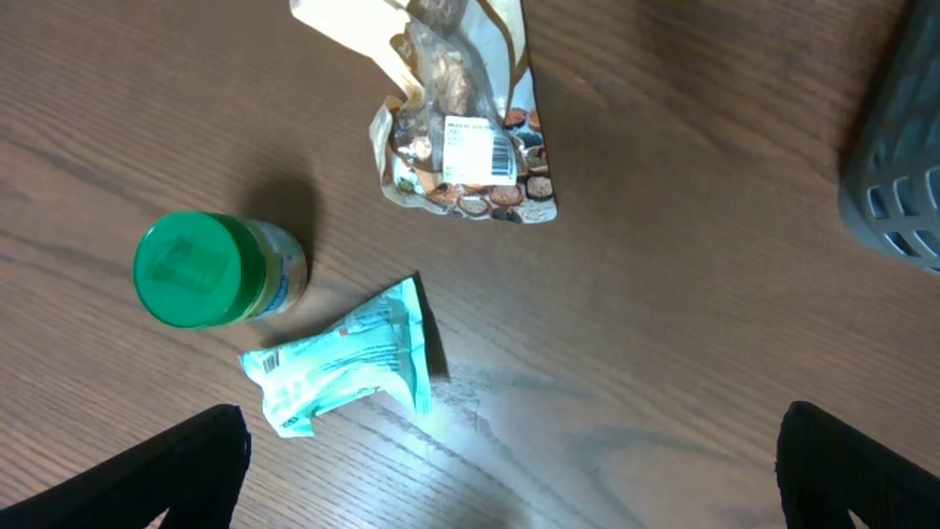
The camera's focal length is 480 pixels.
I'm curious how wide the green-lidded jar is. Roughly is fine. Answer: I'd say 6 cm.
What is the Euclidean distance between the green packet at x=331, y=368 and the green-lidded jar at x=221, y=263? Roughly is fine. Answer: I'd say 9 cm.
